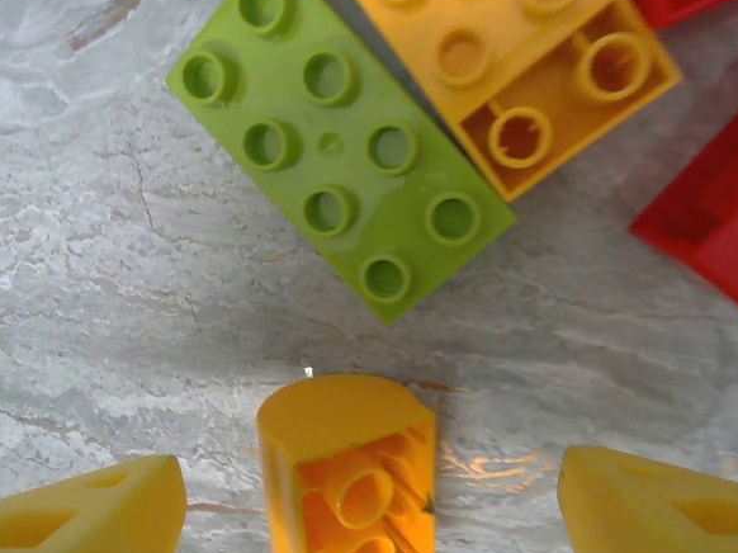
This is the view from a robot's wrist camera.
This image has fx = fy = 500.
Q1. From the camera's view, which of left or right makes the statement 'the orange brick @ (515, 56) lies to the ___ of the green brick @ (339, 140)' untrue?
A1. left

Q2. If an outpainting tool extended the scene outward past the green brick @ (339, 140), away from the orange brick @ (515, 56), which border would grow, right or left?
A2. left

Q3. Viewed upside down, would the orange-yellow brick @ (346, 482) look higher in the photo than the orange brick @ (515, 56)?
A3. yes

